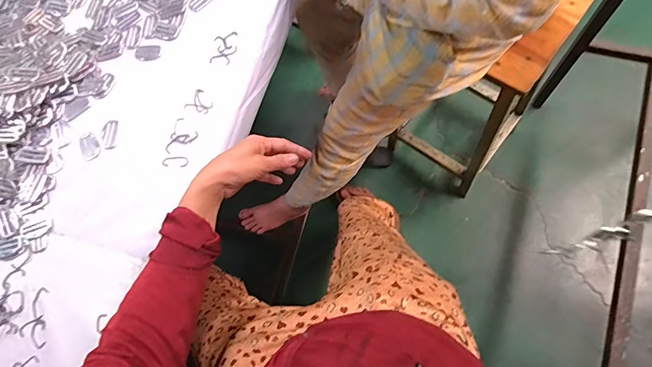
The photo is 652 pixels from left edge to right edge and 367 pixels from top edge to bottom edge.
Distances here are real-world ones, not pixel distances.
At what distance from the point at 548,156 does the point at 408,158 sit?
1.411 feet

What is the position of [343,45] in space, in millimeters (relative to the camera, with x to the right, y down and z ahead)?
(43, -352, 999)

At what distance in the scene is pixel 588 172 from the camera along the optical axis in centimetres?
115.6

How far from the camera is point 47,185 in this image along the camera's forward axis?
1.907 feet

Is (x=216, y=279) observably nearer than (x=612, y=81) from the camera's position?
Yes

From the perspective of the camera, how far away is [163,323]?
0.41 meters

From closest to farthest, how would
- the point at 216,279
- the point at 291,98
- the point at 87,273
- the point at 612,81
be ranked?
1. the point at 87,273
2. the point at 216,279
3. the point at 612,81
4. the point at 291,98

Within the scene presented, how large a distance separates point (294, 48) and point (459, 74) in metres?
0.87

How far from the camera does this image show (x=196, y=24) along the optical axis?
0.64 m

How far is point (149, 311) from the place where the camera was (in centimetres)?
40.1

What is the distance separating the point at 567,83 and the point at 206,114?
3.945ft

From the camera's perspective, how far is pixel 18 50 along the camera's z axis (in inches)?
25.15

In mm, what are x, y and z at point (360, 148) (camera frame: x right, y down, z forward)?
(77, -80, 882)

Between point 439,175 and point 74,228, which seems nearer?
point 74,228

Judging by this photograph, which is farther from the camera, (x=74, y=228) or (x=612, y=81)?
(x=612, y=81)

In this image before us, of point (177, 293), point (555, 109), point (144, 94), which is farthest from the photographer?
point (555, 109)

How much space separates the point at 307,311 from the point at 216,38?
445 millimetres

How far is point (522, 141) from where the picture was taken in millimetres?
1320

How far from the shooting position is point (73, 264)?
544mm

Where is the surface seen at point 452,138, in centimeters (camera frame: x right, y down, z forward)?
(43.1, -15.4, 133.2)

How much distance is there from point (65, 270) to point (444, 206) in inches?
40.94

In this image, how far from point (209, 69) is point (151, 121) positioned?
11.9 cm

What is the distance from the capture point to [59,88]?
0.62 meters
